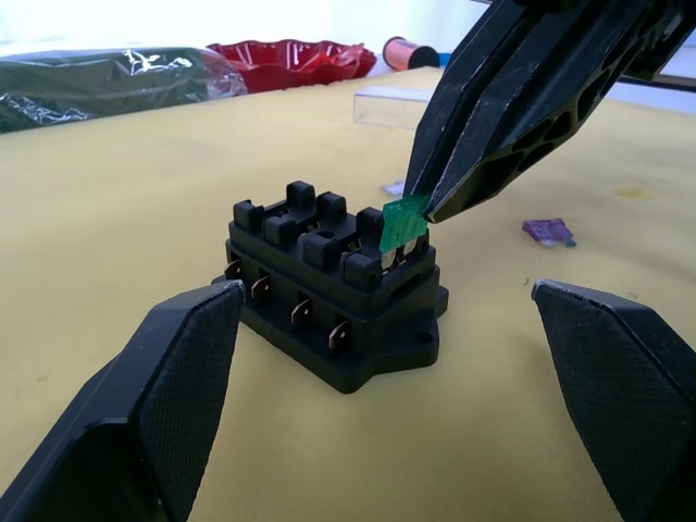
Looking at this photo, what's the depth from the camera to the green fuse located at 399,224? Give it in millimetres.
around 112 millimetres

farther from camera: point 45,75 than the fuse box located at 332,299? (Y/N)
Y

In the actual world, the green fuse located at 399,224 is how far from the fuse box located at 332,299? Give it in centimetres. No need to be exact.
around 3 centimetres

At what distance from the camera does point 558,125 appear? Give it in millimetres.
around 104 millimetres

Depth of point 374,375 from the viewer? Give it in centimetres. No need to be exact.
around 13 centimetres

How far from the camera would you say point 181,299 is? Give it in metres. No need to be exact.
around 0.08 metres

